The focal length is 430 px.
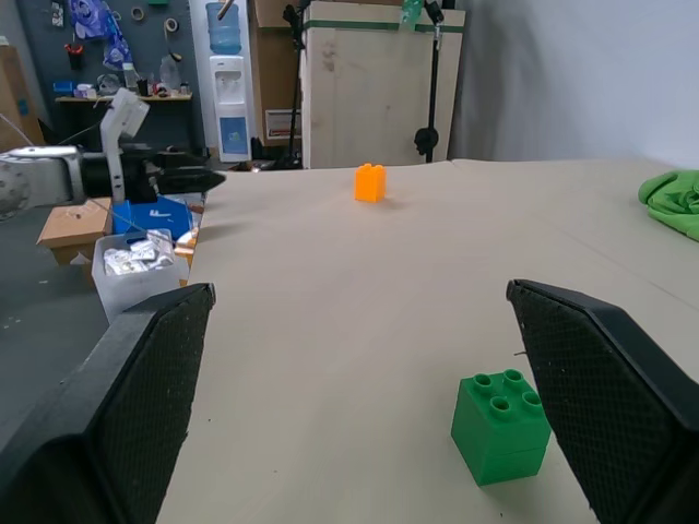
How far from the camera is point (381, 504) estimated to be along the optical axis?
188mm

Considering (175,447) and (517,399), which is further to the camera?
(517,399)

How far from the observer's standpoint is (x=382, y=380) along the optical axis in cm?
25.9

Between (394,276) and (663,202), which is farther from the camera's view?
(663,202)

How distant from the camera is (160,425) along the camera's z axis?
0.071m

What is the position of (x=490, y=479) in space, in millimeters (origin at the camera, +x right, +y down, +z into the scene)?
(68, 101, 196)

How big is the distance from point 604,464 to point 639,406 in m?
0.014

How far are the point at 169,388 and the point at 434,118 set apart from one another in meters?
1.305

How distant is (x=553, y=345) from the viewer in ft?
0.276

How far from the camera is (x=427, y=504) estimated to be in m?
0.189

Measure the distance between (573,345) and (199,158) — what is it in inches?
19.44

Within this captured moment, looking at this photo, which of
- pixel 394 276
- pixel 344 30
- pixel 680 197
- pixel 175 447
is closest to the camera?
pixel 175 447

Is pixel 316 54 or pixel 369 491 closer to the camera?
pixel 369 491

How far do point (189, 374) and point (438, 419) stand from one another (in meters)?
0.181

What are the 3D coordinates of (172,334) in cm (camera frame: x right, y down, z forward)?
(-3.1, 1.4, 7.8)

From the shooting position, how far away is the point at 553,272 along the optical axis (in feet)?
1.270

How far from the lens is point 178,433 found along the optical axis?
0.257 feet

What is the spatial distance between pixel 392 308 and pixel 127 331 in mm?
268

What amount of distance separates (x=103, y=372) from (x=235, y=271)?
32.4cm

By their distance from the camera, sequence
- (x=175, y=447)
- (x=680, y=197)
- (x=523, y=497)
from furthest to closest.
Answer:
(x=680, y=197)
(x=523, y=497)
(x=175, y=447)

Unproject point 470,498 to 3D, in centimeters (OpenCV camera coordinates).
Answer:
(5.7, 10.7, 19.2)

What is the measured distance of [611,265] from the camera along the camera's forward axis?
1.315 ft

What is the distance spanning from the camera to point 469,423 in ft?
0.664
